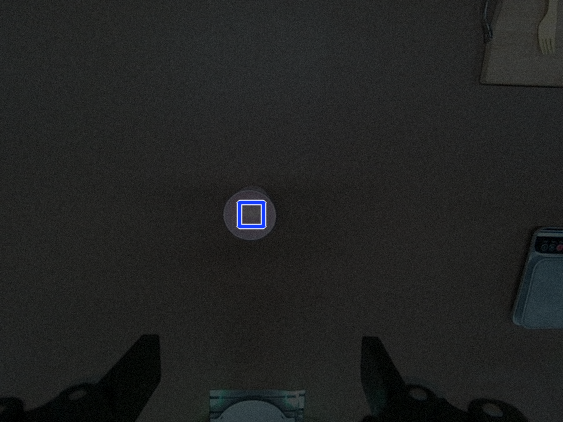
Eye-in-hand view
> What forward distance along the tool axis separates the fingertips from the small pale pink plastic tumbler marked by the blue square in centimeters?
39.6
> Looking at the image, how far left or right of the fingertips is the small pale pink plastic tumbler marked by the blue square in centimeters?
4.4 left
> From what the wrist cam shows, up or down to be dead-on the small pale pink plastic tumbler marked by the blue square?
up
